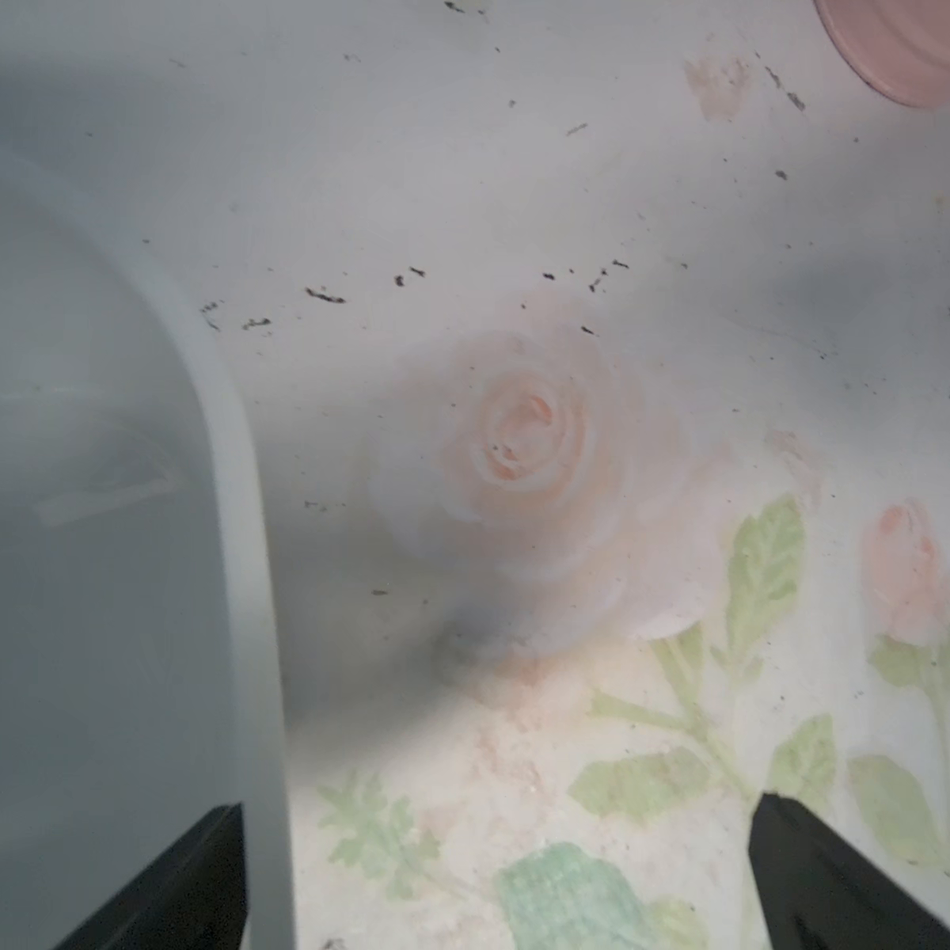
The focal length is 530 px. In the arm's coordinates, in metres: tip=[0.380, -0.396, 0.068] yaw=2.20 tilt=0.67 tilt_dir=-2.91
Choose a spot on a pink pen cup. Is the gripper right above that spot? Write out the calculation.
Pink pen cup: at (910, 51)
Going straight down, the gripper lands at: (448, 737)
Gap right in the picture ≈ 0.168 m
Gap up in the picture ≈ 0.223 m
Picture right, in the arm's axes = (cos(yaw), sin(yaw)) = (cos(2.20), sin(2.20)) = (-0.589, 0.808)
Picture up, in the arm's axes = (-sin(yaw), cos(yaw)) = (-0.808, -0.589)
Move = gap right × picture right + gap up × picture up = 0.168 × (-0.589, 0.808) + 0.223 × (-0.808, -0.589) = (-0.279, 0.004) m
Target = tip + move = (0.380, -0.396) + (-0.279, 0.004) = (0.101, -0.392) m
Distance to move = √((-0.279)² + 0.004²) = 0.279 m
Lined up (within 0.02 m)? 0.279 ≥ 0.02, so no
